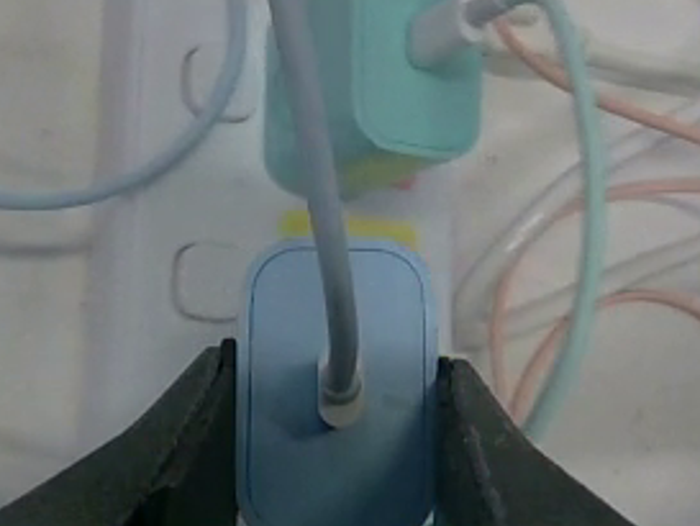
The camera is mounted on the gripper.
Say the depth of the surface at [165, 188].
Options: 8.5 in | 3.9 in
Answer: 8.5 in
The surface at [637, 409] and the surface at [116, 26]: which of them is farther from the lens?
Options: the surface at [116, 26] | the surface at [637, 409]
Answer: the surface at [637, 409]
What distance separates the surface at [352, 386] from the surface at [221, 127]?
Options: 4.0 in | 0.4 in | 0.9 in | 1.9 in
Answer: 4.0 in
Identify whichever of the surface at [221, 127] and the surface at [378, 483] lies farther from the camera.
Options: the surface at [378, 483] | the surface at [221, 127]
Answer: the surface at [221, 127]
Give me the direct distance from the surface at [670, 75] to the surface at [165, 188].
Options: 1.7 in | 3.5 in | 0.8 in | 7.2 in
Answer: 7.2 in
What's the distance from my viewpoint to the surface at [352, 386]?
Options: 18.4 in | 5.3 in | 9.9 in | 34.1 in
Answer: 5.3 in
